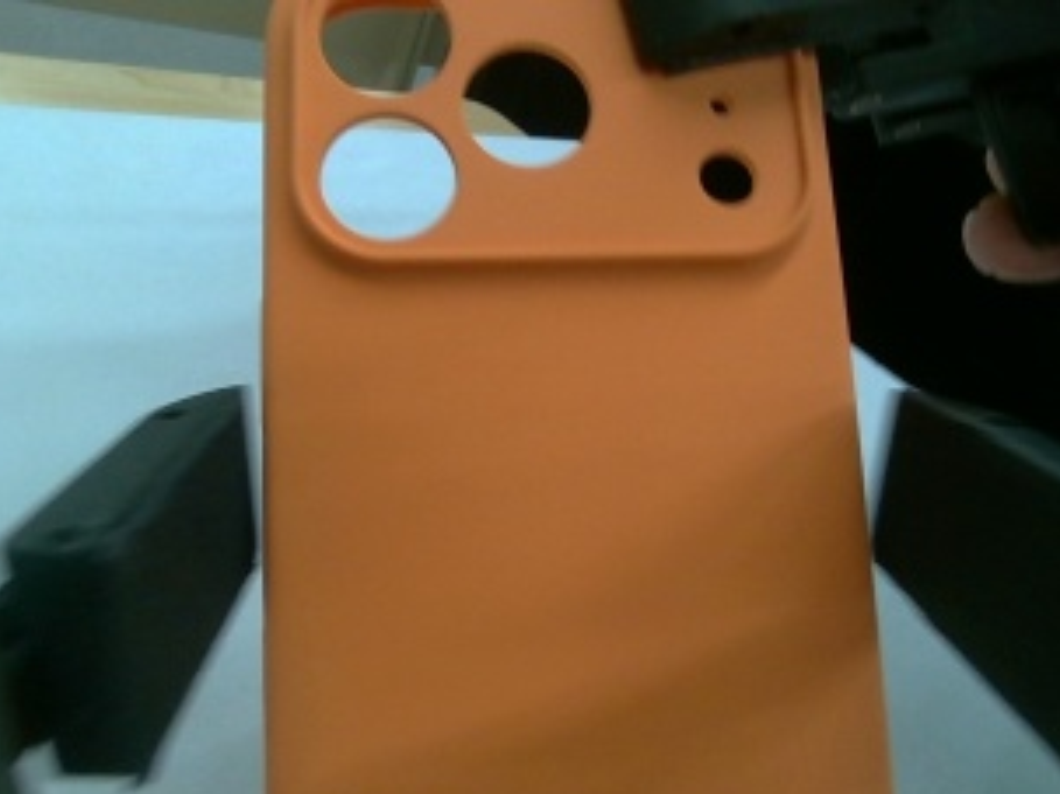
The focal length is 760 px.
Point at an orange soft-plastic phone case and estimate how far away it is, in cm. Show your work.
Location: (571, 631)
Edges: (267, 419), (855, 419)
Apparent span = 855 - 267 = 588 px
Physical span ≈ 7.4 cm
Distance from the camera = focal length × physical span / apparent span = 760 × 7.4 / 588 = 9.6 cm
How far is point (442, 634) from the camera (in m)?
0.091
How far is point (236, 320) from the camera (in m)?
0.248
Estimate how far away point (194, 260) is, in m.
0.265
